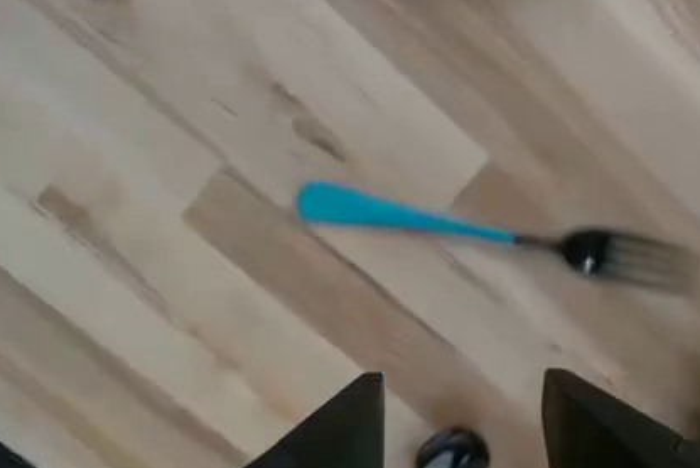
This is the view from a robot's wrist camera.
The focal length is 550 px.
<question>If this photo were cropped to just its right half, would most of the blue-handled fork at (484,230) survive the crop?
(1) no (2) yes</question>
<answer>(2) yes</answer>
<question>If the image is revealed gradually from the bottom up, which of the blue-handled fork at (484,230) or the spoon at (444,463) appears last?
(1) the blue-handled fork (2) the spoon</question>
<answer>(1) the blue-handled fork</answer>
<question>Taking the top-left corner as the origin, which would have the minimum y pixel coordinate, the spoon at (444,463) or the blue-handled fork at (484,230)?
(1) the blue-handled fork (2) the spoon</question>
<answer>(1) the blue-handled fork</answer>
